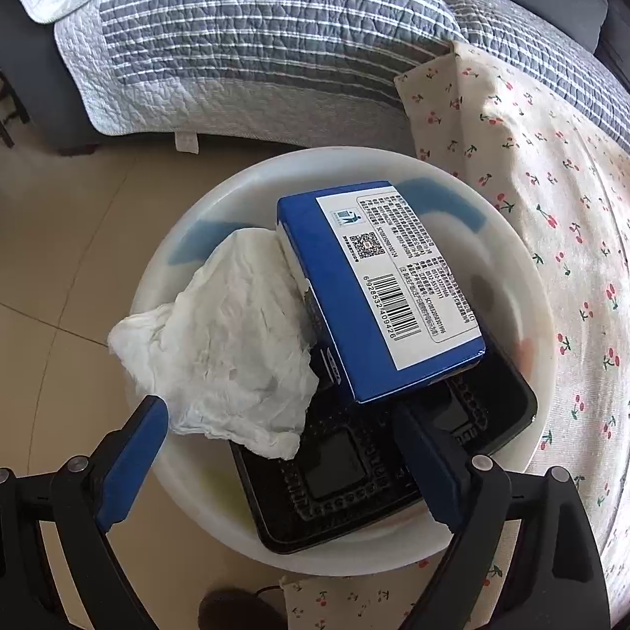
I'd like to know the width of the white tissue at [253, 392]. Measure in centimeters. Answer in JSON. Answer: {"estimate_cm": 6.4}
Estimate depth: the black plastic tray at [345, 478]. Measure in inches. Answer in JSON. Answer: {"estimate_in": 3.8}
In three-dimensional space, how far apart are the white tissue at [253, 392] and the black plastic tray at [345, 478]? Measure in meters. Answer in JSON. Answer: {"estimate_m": 0.045}
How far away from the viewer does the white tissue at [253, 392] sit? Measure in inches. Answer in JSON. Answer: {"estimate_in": 4.2}
